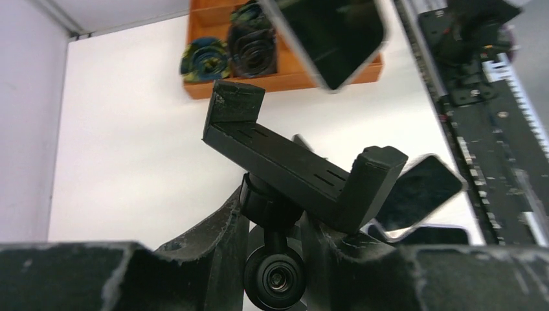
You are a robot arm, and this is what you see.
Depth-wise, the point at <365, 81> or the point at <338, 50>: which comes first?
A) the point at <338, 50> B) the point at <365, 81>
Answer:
A) the point at <338, 50>
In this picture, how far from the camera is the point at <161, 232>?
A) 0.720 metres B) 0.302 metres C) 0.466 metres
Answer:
C) 0.466 metres
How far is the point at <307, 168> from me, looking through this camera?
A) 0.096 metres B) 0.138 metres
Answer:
A) 0.096 metres
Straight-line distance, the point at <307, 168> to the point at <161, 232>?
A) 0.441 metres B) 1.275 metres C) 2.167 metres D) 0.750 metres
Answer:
A) 0.441 metres
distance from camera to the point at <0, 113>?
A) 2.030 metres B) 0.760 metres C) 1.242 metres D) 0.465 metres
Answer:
D) 0.465 metres
